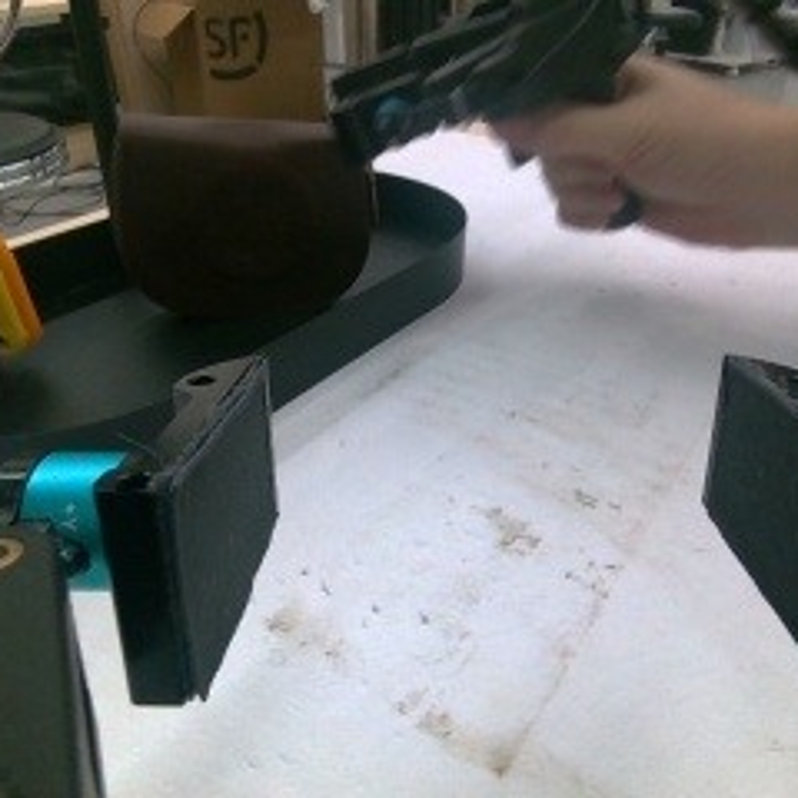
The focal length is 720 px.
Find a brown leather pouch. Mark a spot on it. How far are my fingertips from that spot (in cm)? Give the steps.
Where the fingertips would meet: pixel (490, 446), depth ≈ 11.4 cm
Brown leather pouch: pixel (241, 194), depth ≈ 29.6 cm
Ahead = object depth − fingertip depth = 29.6 − 11.4 = 18.2 cm
Right of the fingertips ≈ -8.7 cm
Down from the fingertips ≈ -9.1 cm
Distance = √(ahead² + right² + down²) = √(18.2² + (-8.7)² + (-9.1)²) = 22.1 cm
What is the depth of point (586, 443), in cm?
26.9
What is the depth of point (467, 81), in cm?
29.5
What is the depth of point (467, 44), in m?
0.31
